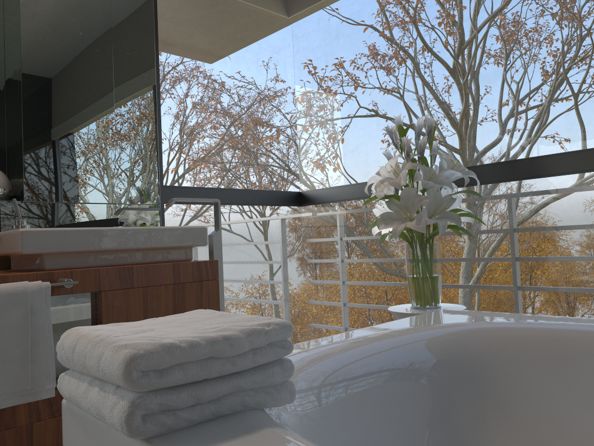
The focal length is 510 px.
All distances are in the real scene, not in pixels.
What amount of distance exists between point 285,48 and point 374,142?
1.80m

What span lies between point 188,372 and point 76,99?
74.0 inches

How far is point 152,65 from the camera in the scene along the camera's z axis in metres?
2.56

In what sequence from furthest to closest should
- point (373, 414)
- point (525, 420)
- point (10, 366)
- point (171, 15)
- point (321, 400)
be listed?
point (171, 15)
point (10, 366)
point (525, 420)
point (373, 414)
point (321, 400)

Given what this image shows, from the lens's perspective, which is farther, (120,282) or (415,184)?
(415,184)

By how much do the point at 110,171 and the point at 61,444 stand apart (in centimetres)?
116

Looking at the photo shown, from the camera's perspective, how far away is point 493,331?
147cm

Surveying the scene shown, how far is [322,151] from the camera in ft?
19.1

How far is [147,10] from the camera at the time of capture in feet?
8.39

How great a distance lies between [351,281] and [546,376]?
6.22 meters

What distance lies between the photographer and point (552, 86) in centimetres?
1352

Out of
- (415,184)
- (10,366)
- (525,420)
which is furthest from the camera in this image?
(415,184)

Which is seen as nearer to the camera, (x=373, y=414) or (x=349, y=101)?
(x=373, y=414)

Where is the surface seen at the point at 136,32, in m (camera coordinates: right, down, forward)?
(-0.78, -0.90, 2.51)

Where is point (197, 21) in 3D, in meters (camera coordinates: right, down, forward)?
(-1.61, -3.17, 8.31)

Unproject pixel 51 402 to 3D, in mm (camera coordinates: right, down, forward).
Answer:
(-810, 607, 1696)

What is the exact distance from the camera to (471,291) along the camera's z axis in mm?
14020

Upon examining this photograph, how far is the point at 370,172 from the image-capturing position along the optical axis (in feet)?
17.3

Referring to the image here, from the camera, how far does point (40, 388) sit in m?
1.59

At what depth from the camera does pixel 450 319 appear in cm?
159

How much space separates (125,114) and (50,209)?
1.89 ft

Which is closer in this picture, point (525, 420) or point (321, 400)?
point (321, 400)

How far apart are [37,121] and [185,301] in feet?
3.21
